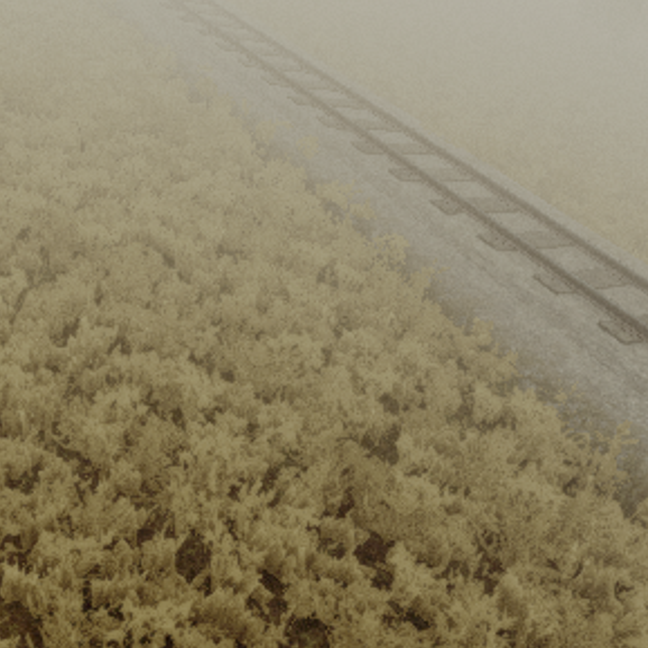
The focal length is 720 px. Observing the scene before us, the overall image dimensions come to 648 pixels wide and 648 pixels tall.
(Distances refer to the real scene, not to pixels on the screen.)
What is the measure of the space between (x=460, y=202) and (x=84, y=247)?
6.98m

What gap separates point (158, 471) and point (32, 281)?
355 cm

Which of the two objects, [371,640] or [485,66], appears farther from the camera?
[485,66]

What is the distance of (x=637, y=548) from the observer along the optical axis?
27.1 feet

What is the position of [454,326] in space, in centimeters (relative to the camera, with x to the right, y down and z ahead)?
(172, -3, 1041)

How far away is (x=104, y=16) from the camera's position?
18.4 metres

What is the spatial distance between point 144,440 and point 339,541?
209 cm

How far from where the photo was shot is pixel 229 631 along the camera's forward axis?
19.4 feet

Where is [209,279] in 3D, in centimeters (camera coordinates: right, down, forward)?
(-160, -64, 961)

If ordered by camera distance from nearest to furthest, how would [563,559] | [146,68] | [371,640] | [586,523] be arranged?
[371,640] < [563,559] < [586,523] < [146,68]

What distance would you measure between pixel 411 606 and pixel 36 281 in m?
5.60

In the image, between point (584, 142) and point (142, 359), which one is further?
point (584, 142)

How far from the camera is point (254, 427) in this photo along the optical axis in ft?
26.2

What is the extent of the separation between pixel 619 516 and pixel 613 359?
3.18 metres

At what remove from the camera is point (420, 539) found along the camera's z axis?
7.27 m

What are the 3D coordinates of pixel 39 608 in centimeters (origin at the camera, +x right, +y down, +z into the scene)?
(-221, 216, 550)

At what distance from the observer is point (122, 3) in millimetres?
19730

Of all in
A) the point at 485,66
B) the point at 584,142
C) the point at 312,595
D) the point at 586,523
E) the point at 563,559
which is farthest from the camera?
the point at 485,66

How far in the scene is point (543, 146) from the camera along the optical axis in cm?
2020

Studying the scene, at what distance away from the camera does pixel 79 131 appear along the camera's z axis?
12.7 m

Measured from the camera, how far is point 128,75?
606 inches

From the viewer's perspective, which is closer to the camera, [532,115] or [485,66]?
[532,115]
